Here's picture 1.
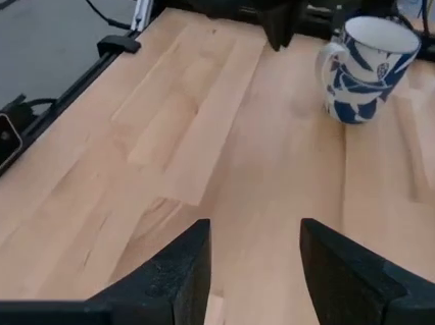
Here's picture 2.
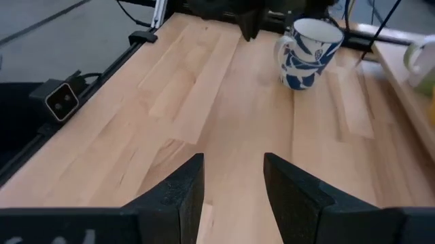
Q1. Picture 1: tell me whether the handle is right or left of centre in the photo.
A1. right

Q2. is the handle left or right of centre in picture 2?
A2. right

